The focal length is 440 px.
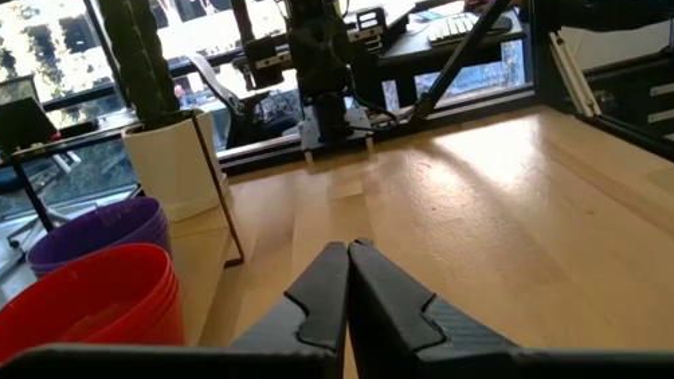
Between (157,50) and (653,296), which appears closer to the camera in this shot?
(653,296)

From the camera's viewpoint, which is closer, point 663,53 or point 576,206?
point 576,206

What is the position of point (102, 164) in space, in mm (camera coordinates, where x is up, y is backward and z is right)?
(179, -3019, -1696)

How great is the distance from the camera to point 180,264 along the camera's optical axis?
0.433m

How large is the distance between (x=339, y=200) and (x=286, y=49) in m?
0.215

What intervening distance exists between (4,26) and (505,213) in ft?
11.737

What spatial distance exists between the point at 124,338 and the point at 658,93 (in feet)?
2.725

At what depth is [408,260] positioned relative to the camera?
0.429 m

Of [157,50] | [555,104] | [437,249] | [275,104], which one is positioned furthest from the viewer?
[275,104]

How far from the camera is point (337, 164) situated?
28.13 inches

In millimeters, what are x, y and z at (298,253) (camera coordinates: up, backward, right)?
(-71, -481, -43)

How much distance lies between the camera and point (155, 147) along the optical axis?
582mm

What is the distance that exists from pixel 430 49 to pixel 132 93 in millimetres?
740

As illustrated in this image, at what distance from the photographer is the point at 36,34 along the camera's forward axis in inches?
111.54

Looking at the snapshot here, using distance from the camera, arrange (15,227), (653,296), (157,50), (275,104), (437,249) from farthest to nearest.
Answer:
1. (15,227)
2. (275,104)
3. (157,50)
4. (437,249)
5. (653,296)

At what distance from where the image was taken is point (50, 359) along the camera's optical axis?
33 mm

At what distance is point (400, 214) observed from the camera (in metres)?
0.515

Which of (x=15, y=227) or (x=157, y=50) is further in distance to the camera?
(x=15, y=227)

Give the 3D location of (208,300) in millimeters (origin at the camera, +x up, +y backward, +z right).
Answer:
(-97, -373, -112)

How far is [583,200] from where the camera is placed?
46.0 centimetres

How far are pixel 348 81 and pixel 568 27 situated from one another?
355 millimetres

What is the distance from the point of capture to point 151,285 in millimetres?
316

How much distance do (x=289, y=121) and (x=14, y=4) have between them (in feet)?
7.094
